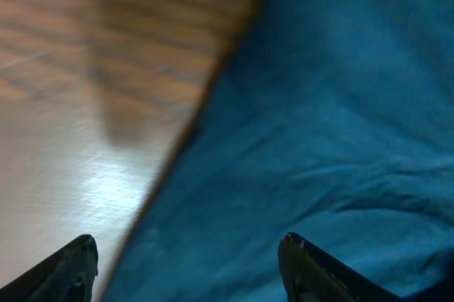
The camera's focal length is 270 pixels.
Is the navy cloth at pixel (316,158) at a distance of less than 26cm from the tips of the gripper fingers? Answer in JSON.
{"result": true}
